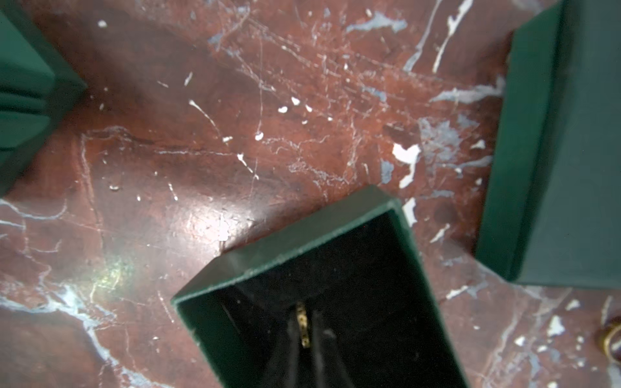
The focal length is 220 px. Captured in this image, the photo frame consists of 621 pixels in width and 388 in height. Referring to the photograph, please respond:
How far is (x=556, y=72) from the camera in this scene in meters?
0.066

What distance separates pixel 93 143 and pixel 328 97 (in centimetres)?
11.1

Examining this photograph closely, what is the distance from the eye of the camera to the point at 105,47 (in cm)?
9.5

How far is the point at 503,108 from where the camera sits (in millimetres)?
82

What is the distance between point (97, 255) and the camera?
0.114m

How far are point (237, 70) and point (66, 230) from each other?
11.7 cm

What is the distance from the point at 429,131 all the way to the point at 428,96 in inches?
0.50

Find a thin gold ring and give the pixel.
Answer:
(303, 327)

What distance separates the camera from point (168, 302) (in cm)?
11.4

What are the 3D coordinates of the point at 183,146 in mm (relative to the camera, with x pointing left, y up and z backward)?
(54, 20, -99)

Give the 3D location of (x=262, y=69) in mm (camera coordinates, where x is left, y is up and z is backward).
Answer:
(17, 49, -90)

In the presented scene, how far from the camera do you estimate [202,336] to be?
0.258 ft

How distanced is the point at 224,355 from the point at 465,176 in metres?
0.117

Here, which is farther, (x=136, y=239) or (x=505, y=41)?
(x=136, y=239)

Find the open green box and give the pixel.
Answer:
(301, 251)

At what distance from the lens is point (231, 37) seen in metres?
0.089

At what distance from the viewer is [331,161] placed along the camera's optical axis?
94 mm
